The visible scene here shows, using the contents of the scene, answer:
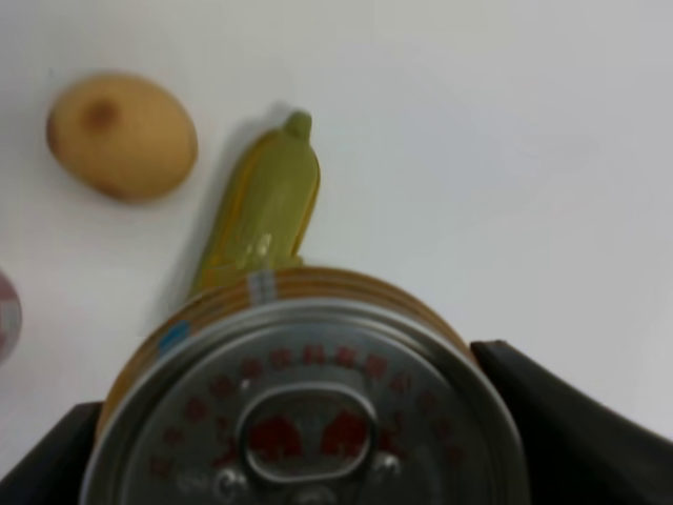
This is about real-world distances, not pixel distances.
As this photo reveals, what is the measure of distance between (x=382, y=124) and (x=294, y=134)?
0.053m

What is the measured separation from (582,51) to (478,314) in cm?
16.9

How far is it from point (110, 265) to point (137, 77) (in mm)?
99

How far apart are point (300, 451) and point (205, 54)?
1.008 ft

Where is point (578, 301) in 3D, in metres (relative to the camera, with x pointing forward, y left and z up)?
(0.360, -0.139, -0.025)

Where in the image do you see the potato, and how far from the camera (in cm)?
[121,136], 30.8 cm

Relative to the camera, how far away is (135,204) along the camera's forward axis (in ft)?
1.120

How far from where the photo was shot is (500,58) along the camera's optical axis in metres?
0.373

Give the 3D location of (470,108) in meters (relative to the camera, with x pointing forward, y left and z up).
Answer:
(0.368, -0.079, 0.085)

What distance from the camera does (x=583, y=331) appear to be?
35.9cm

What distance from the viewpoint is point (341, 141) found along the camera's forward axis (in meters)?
0.357

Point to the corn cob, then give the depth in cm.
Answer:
(264, 216), 31.2 cm

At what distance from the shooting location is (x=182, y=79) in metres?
0.352

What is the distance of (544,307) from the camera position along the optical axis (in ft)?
1.174

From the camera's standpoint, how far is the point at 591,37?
38.0 centimetres

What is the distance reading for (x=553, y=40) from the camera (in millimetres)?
377
